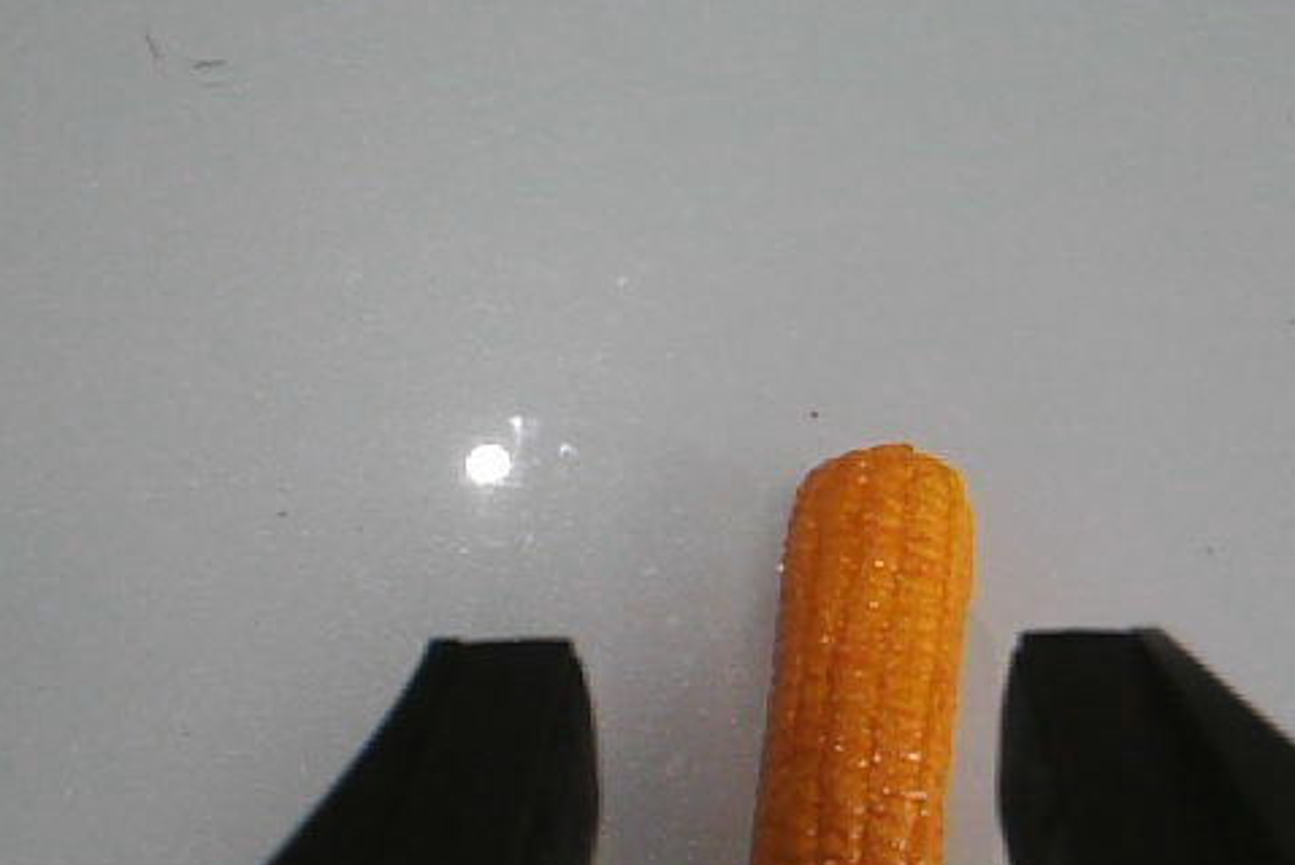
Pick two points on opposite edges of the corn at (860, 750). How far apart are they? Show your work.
True size: about 3.8 cm
Opposite edges: (765, 741), (948, 760)
Size in pixels = sqrt((948 - 765)^2 + (760 - 741)^2) = 184 px
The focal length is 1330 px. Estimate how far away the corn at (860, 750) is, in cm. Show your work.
Depth = focal length * true size / size in pixels = 1330 * 3.8 / 184 = 27.5 cm
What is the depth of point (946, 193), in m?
0.417
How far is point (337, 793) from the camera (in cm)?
9.0
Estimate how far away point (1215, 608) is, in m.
0.338
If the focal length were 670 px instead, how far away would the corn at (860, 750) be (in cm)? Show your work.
Depth = focal length * true size / size in pixels = 670 * 3.8 / 184 = 13.8 cm
